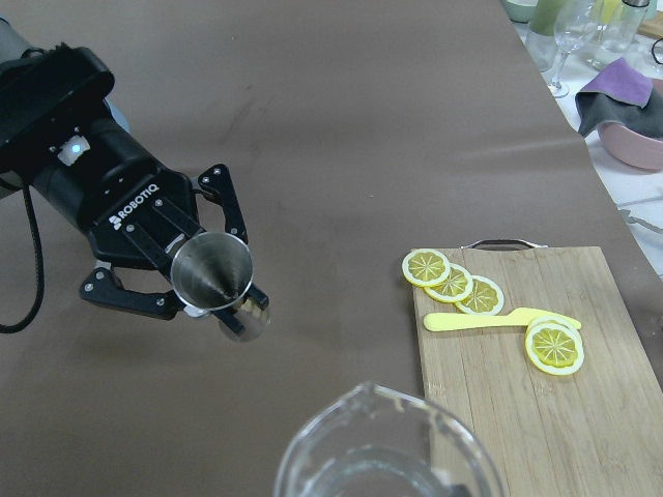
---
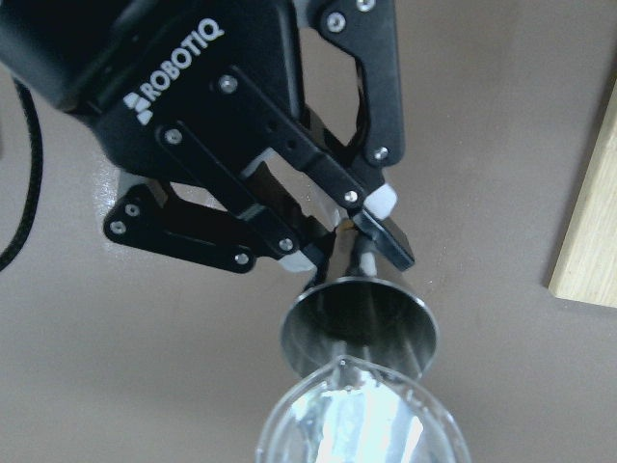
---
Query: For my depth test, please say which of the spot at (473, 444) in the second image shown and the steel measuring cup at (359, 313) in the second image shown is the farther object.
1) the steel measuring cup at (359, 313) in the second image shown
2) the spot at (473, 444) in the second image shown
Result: 2)
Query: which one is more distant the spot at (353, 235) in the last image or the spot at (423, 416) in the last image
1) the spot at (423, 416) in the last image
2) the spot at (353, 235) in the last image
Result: 2)
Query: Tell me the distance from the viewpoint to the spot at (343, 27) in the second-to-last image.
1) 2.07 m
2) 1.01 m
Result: 2)
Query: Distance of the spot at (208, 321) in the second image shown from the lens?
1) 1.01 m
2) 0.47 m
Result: 2)
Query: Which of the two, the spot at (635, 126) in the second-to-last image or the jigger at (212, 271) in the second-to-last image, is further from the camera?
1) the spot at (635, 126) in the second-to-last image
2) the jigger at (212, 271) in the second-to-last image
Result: 1)
